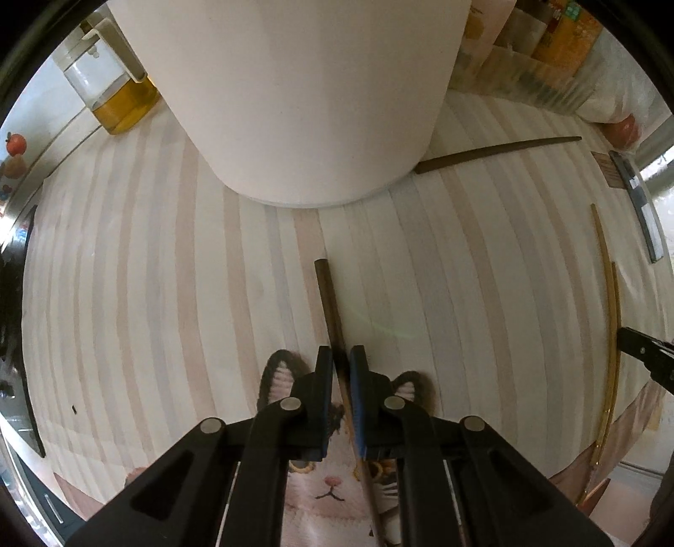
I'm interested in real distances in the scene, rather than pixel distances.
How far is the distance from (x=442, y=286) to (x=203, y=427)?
12.8 centimetres

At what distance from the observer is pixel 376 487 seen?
112mm

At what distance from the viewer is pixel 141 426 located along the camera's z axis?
0.12 meters

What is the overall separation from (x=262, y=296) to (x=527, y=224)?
6.94 inches

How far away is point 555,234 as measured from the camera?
0.14 metres

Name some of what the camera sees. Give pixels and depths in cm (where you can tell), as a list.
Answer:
- oil bottle (113, 92)
- big white holder (303, 96): 6.5 cm
- dark brown chopstick (328, 295): 13.4 cm

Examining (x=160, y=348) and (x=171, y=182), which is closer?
(x=160, y=348)

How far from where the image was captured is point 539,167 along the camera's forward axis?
0.484ft

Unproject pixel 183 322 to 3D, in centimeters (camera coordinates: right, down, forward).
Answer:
(-9.3, 2.1, 13.3)

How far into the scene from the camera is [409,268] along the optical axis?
0.14 meters

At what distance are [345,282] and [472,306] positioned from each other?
72 millimetres

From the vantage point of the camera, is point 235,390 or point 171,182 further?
point 171,182

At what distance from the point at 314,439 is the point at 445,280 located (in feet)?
0.35

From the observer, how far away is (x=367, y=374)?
91 mm

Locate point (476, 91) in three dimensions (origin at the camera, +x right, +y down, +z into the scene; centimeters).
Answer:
(12.8, -18.2, 16.3)

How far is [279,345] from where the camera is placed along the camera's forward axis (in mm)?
130

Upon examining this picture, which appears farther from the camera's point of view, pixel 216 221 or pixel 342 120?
pixel 216 221

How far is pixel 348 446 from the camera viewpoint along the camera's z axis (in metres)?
0.12
